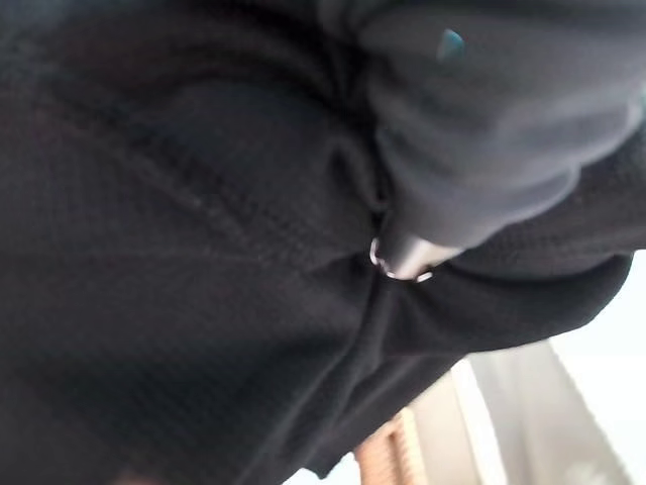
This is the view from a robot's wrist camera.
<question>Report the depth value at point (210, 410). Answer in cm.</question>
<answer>around 7.8 cm</answer>
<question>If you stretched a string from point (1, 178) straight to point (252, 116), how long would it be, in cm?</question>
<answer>around 5.0 cm</answer>
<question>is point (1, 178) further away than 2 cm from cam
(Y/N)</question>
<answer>Y</answer>
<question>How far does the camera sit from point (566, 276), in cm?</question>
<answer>around 9.6 cm</answer>
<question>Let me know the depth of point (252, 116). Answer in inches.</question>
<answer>around 2.6 in</answer>
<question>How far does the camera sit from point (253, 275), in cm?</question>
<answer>around 8.0 cm</answer>
